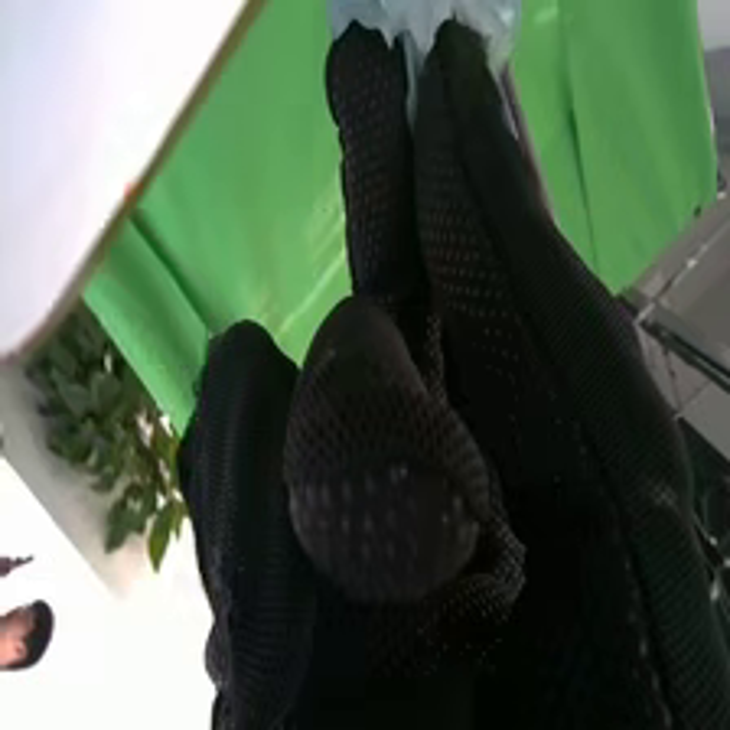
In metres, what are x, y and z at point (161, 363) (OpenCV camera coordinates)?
(-0.747, 0.002, 1.319)

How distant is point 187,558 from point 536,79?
118.54 inches

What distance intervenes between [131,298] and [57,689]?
90.60 inches

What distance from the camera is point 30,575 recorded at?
7.755 ft

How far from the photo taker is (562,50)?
4.052 feet

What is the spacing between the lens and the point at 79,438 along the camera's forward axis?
98.60 inches

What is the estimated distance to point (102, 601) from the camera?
2492 mm

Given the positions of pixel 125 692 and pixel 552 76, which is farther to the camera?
pixel 125 692

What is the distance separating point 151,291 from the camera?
51.70 inches

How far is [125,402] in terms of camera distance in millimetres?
2576

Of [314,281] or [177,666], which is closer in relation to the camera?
[314,281]

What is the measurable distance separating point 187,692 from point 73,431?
1.356m

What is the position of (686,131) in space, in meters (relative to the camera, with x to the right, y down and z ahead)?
(1.063, -0.434, 1.222)

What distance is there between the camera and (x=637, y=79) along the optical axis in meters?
1.209

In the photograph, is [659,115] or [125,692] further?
[125,692]

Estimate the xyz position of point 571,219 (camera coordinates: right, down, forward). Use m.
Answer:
(0.771, -0.304, 1.388)

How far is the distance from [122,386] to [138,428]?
0.275 metres

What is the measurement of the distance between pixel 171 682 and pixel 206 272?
89.49 inches

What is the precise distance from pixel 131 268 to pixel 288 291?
0.542m

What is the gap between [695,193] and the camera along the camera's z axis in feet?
4.205

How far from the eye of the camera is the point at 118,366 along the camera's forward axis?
8.476ft
